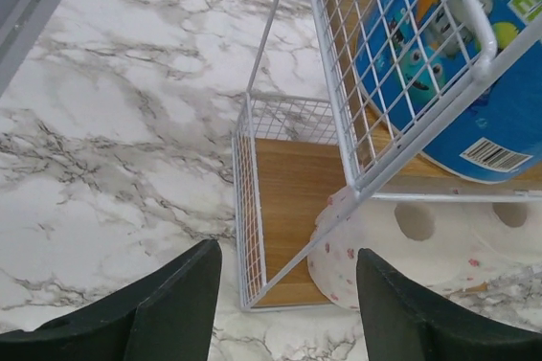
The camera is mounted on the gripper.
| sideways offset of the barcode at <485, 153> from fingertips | right 0.085m |
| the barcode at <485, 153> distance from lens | 0.159m |
